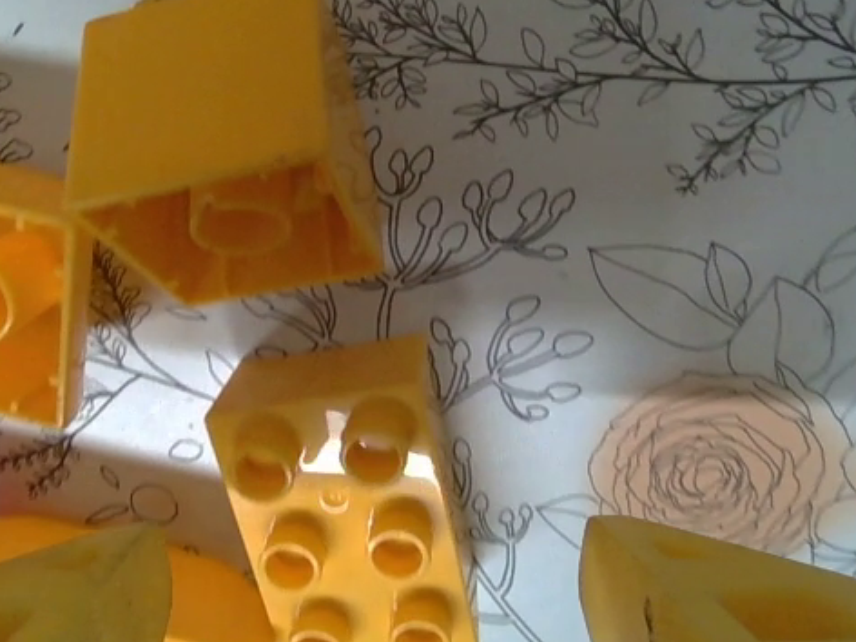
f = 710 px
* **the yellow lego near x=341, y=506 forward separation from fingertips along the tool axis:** 1.0 centimetres.
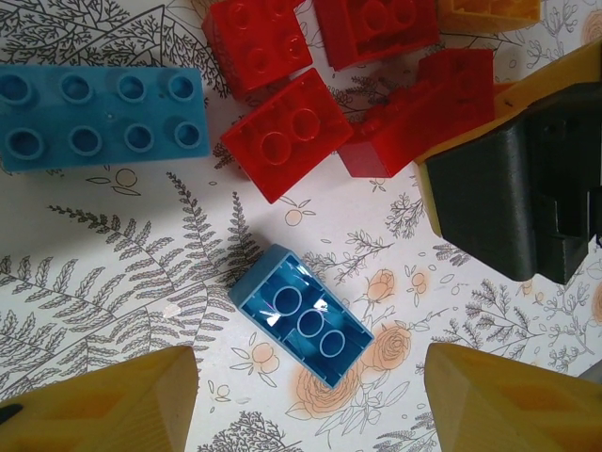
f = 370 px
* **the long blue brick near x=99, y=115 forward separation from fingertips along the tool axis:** 5.4 centimetres.
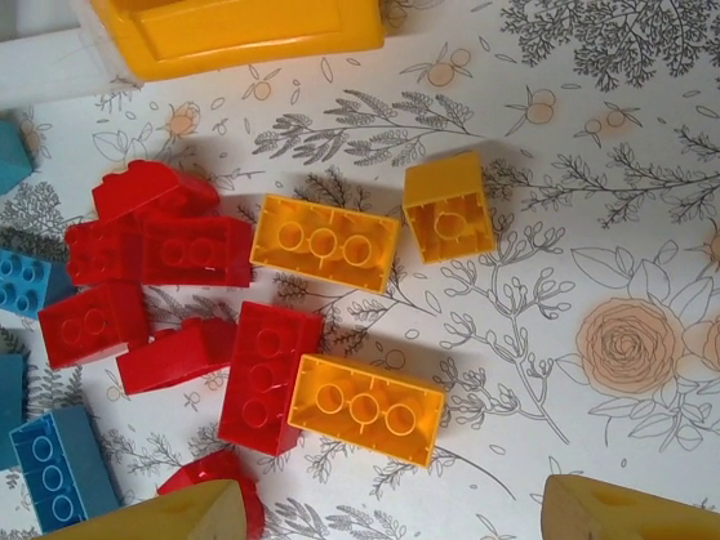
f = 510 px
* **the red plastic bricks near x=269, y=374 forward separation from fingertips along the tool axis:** 12.1 centimetres.
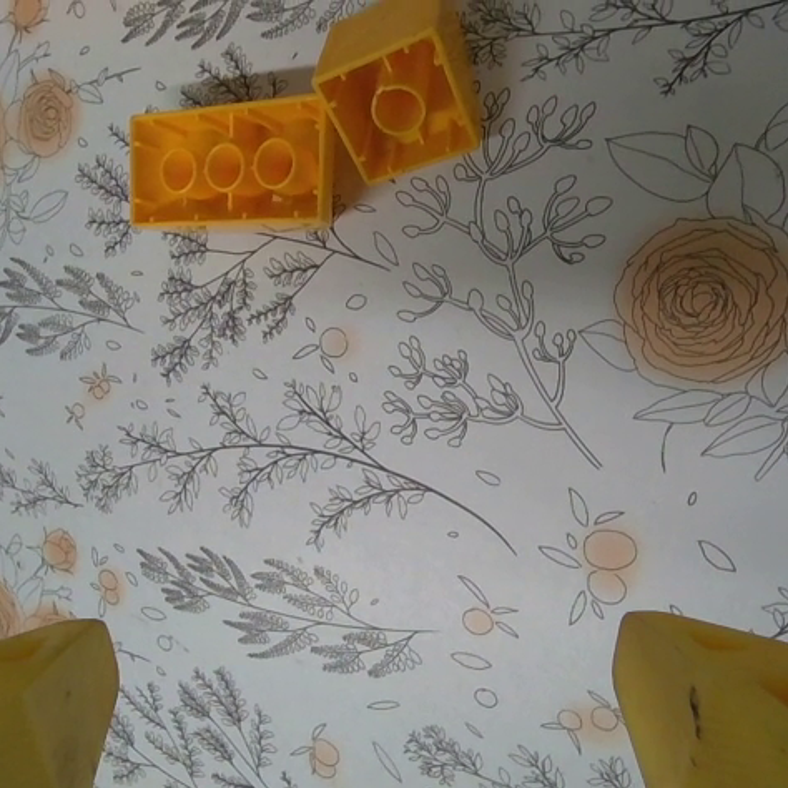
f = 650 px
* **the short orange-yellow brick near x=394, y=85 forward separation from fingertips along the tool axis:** 10.0 centimetres.
